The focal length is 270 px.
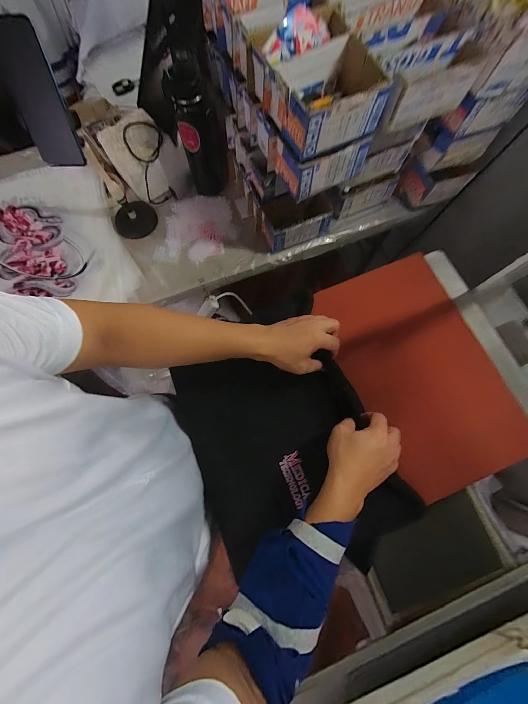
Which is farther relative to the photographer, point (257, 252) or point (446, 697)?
point (257, 252)

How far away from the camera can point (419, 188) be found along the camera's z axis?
69.3 centimetres

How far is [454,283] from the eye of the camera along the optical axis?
0.560 meters

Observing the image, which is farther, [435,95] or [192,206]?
[192,206]

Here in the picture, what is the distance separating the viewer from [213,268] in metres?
0.701

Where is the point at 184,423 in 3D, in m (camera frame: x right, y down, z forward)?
(-0.146, 0.131, 0.493)

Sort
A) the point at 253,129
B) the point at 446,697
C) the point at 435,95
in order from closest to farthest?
the point at 446,697, the point at 435,95, the point at 253,129

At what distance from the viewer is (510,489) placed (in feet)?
2.869

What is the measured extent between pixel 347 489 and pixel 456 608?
0.320 meters

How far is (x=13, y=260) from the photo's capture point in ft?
2.326

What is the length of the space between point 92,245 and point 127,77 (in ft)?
2.345

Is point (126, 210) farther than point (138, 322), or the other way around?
point (126, 210)

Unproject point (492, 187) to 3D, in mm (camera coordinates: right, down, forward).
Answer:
(552, -397, 650)

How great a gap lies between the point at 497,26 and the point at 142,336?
74.0cm

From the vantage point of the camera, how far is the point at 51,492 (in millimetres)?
188

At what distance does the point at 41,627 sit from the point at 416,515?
476 millimetres

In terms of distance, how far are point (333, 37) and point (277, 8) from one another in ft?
0.387

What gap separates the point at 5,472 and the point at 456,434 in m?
0.547

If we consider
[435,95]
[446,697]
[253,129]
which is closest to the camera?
[446,697]

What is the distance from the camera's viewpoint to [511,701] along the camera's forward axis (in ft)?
0.922

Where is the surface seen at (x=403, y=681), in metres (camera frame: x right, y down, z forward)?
(0.165, 0.391, 0.319)

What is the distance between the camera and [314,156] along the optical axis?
1.555 feet

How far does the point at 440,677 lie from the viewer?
308mm
